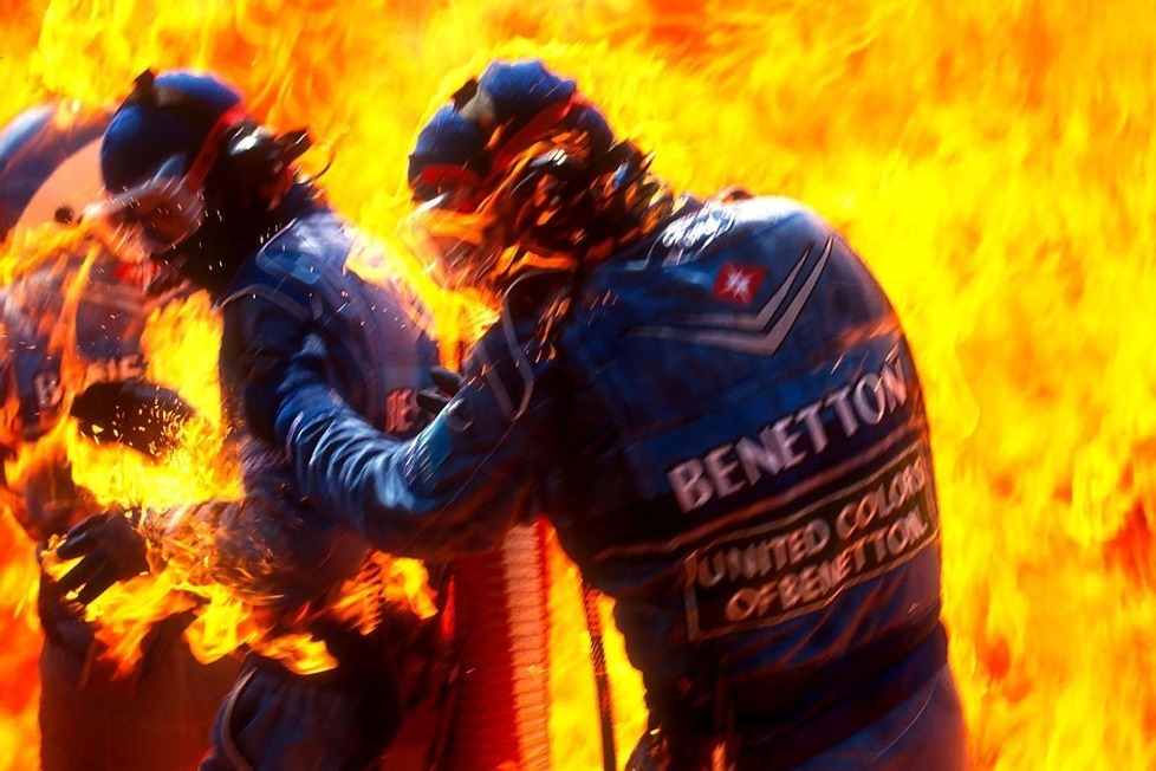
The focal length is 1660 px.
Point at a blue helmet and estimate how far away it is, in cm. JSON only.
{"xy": [525, 180], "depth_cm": 202.4}
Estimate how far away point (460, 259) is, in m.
2.140
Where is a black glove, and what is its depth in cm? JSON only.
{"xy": [131, 415], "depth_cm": 250.7}
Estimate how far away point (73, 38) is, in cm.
274.1
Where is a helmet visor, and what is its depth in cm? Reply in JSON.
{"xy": [150, 214], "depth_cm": 239.4}
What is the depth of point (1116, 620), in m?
2.883
